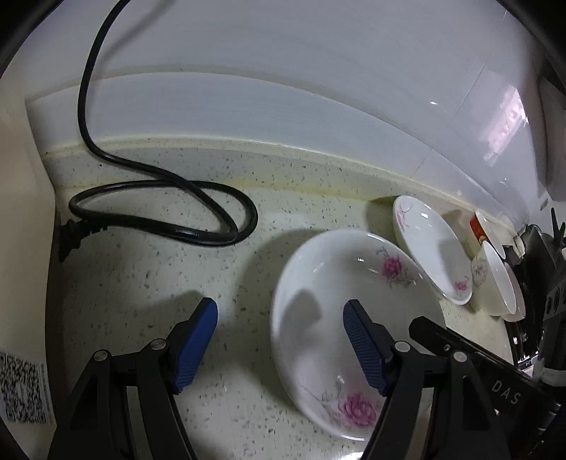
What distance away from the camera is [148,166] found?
14.3 centimetres

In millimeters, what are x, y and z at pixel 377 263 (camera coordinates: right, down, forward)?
(81, 17, 168)

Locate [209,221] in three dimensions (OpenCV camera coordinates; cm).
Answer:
(-5.2, -1.6, 15.8)

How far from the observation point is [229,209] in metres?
0.171

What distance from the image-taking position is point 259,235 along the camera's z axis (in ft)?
0.543

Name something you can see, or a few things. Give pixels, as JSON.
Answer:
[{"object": "QR label", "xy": [21, 389]}, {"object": "black power cord", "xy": [159, 212]}, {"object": "white bowl", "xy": [495, 279]}]

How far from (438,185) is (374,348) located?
31.5cm

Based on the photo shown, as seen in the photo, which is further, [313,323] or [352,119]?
[352,119]

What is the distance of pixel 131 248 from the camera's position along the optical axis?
125 millimetres

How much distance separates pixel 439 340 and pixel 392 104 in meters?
0.200

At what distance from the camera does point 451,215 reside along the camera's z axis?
32.0 centimetres

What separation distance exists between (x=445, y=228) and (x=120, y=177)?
386 millimetres

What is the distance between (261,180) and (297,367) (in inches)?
5.99

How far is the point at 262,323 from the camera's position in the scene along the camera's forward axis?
0.126 meters

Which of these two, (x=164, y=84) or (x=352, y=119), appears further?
(x=352, y=119)

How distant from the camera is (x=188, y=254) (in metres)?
0.137

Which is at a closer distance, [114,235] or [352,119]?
[114,235]

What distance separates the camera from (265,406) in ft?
0.317
